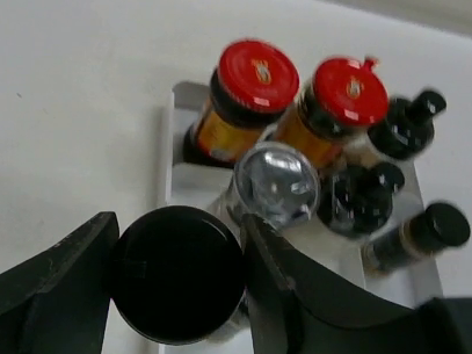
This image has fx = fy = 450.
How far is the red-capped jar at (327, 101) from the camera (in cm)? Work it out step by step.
Physical size ≈ 5.7 cm
Opposite edges: (306, 87), (365, 128)
Size in pixels = √((365 − 306)² + (128 − 87)²) = 72 px
Distance = focal length × physical size ÷ size in pixels = 450 × 5.7 ÷ 72 = 35.6 cm
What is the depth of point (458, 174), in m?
0.545
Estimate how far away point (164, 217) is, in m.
0.131
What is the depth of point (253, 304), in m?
0.127
